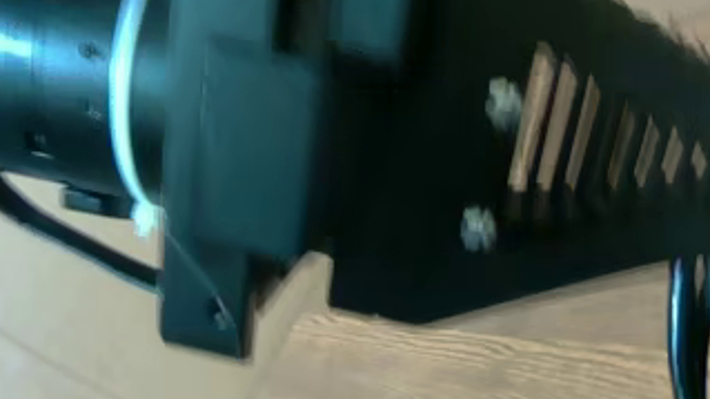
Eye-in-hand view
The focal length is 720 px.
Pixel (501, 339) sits 640mm from the camera.
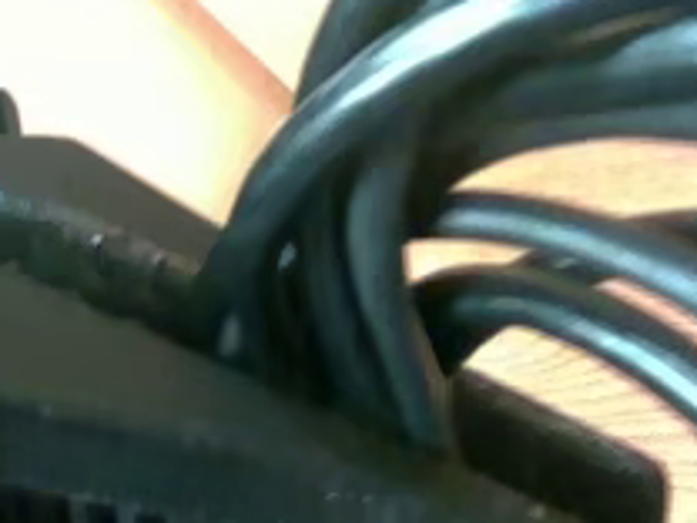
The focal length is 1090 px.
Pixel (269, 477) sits 91mm from the camera.
